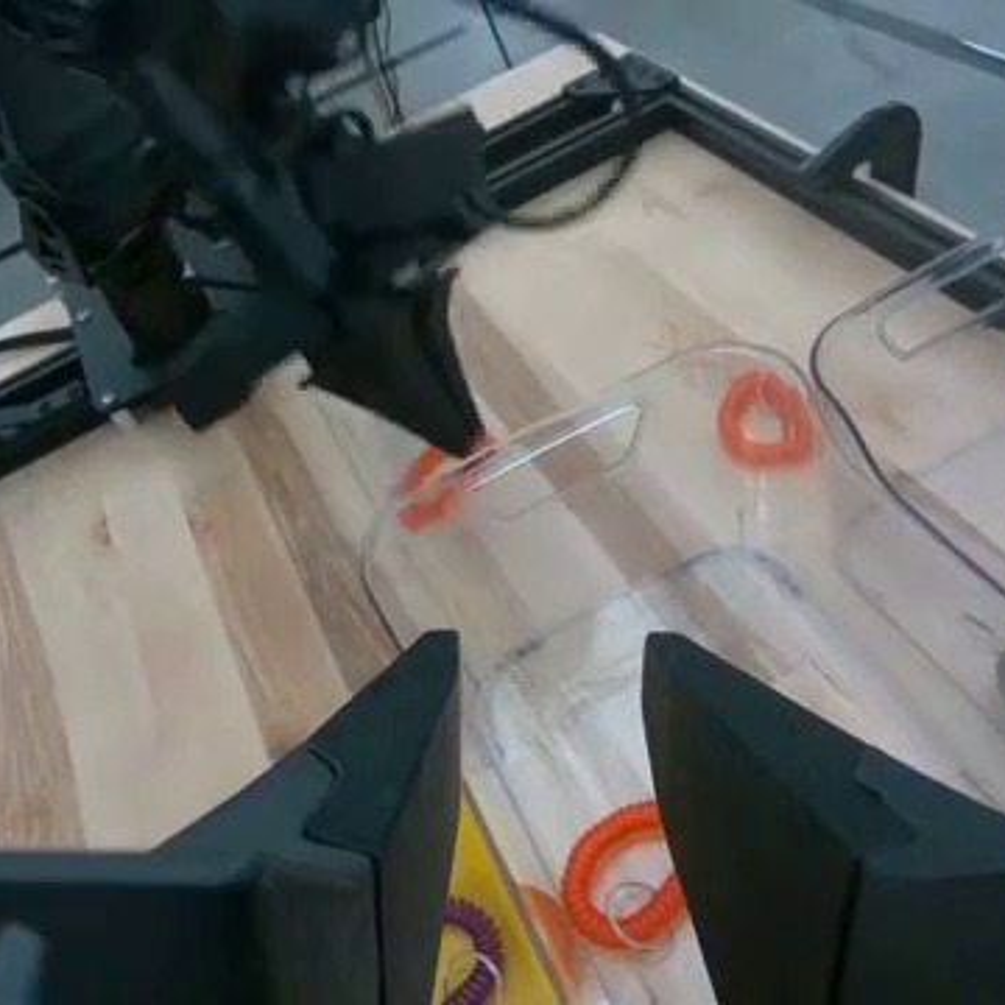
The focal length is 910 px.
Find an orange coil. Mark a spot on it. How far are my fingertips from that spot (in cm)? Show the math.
Where the fingertips would meet: at (556, 664), depth ≈ 10.9 cm
Orange coil: at (757, 389), depth ≈ 45.2 cm
Ahead = object depth − fingertip depth = 45.2 − 10.9 = 34.3 cm
Right of the fingertips ≈ 13.4 cm
Down from the fingertips ≈ -7.9 cm
Distance = √(ahead² + right² + down²) = √(34.3² + 13.4² + (-7.9)²) = 37.7 cm
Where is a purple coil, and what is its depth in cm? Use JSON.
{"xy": [467, 917], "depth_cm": 32.2}
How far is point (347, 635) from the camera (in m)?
0.424
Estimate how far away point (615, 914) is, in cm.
31.5
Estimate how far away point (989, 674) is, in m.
0.335
